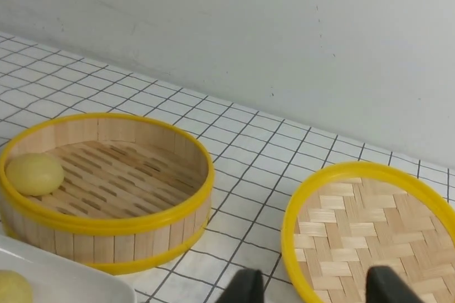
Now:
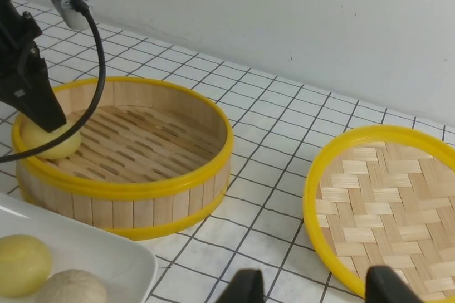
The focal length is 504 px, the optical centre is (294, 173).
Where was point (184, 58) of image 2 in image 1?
[168, 93]
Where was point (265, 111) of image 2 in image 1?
[247, 146]
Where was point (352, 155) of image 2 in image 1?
[330, 190]
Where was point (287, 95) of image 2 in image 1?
[268, 130]
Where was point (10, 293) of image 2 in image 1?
out of view
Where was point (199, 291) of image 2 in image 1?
out of view
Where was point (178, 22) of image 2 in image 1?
[163, 58]
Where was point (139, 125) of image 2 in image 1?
[122, 160]
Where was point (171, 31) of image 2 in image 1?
[155, 66]
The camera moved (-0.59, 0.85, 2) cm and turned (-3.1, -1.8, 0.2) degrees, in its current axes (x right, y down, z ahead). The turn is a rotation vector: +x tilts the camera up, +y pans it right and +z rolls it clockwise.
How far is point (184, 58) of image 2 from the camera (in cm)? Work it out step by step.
In image 1: (168, 93)
Lens distortion: small
Corrected for the turn = (168, 93) rotated by (3.1, 1.8, -0.2) degrees = (183, 66)
Parallax in y = 66 - 58 = 8 px, too small to triangulate
Depth by eye ≈ 87.5 cm
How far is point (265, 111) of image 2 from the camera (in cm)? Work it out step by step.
In image 1: (247, 146)
Lens distortion: small
Corrected for the turn = (247, 146) rotated by (3.1, 1.8, -0.2) degrees = (263, 119)
Parallax in y = 119 - 111 = 8 px, too small to triangulate
Depth by eye ≈ 76.5 cm
